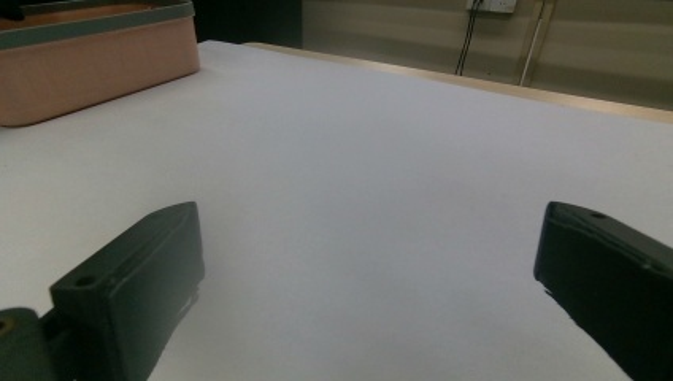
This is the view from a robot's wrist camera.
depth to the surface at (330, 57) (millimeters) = 618
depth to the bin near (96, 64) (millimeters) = 382
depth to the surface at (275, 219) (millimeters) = 230
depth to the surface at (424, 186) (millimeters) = 261
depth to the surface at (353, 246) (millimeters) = 209
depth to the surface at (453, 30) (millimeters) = 1383
